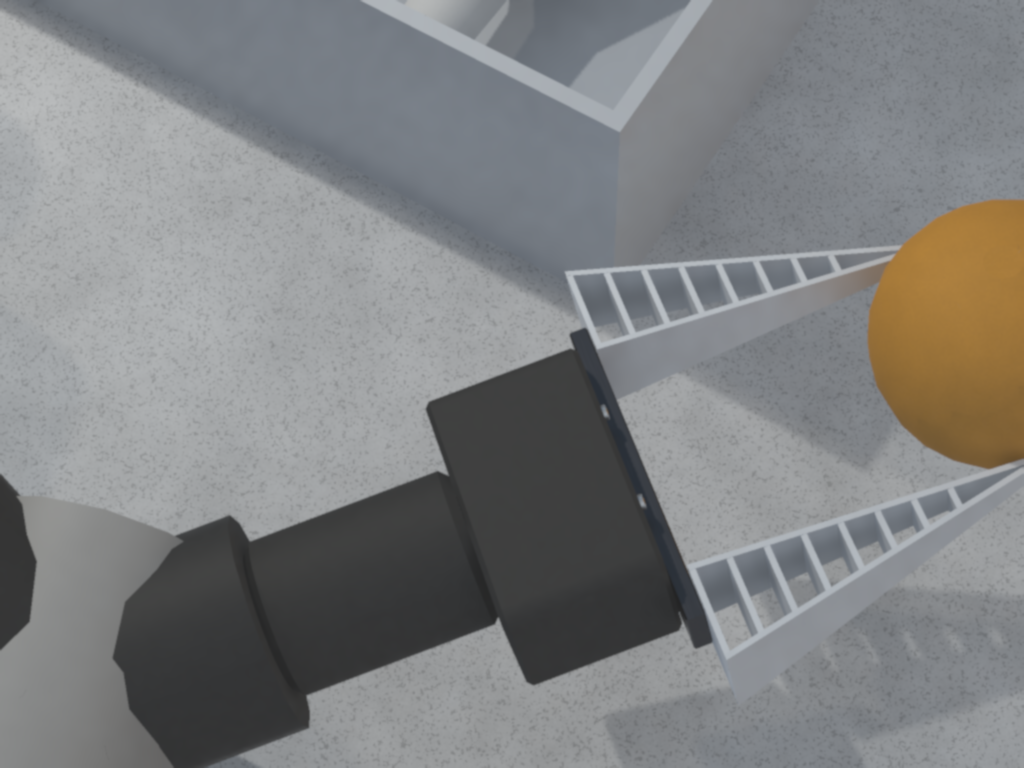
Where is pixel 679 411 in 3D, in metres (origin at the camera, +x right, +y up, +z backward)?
(0.061, -0.010, -0.807)

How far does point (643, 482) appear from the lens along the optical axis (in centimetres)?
66.0

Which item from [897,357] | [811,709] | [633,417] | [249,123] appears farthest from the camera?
[249,123]

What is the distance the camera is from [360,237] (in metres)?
0.842

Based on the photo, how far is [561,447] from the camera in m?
0.657

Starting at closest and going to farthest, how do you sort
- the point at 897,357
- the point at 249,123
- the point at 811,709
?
the point at 897,357 → the point at 811,709 → the point at 249,123

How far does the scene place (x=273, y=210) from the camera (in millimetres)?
848

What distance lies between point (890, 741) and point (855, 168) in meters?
0.228

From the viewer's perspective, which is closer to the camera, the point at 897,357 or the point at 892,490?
the point at 897,357

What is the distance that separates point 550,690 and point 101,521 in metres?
0.187

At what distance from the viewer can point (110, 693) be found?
2.076ft

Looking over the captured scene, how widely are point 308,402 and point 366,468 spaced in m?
0.035

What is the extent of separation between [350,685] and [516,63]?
22.0 cm

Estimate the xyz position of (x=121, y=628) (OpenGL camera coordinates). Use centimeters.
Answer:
(-11.3, -7.1, -64.0)

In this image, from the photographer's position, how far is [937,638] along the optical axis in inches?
30.18

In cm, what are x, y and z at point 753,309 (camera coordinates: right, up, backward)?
(7.6, 2.3, -69.1)

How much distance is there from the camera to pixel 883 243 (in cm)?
83.6

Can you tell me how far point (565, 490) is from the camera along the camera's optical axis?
64.8cm

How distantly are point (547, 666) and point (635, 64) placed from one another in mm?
304

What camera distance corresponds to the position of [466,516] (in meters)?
0.651

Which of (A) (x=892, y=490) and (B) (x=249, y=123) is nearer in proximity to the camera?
(A) (x=892, y=490)

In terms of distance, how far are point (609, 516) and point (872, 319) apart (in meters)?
0.102

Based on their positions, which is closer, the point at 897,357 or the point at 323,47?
the point at 897,357
